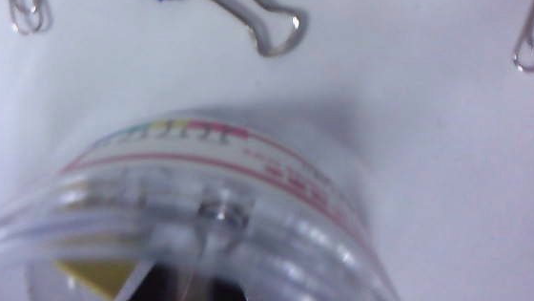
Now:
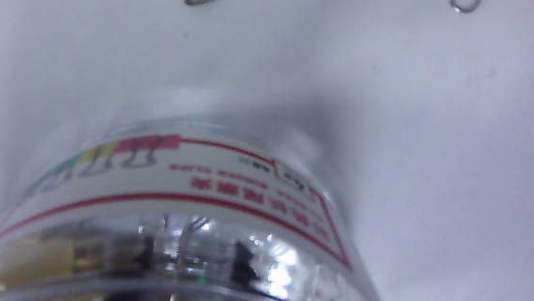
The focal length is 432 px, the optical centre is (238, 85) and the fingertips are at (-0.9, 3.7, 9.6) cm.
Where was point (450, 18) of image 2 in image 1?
[513, 77]
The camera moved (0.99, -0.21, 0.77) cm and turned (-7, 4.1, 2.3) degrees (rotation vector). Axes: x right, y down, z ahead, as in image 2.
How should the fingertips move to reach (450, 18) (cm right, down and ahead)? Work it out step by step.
Same point in image 1: (513, 77)
Lens distortion: small
With the camera's turn undone = (513, 77) rotated by (7, -4.1, -2.3) degrees = (473, 15)
Shift in x = 473 - 450 = 23 px
Pixels from centre = 473 - 238 = 235 px
Depth = (focal length * move right - pixels from centre * move ahead) / shift = (432 * 0.99 - 235 * 0.77) / 23 = (427.68 - 180.95) / 23 = 246.73 / 23 = 10.7 cm
Right of the camera = (x - centre x) * depth / focal length = (450 - 238) * 10.7 / 432 = 5.3 cm
Down from the camera = (y - centre y) * depth / focal length = (18 - 85) * 10.7 / 432 = -1.7 cm
From the fingertips = (right, down, depth) - fingertips = (5.3, -1.7, 10.7) - (-0.9, 3.7, 9.6) = (6.2, -5.4, 1.1) cm
Is that point where the fingertips would close? no
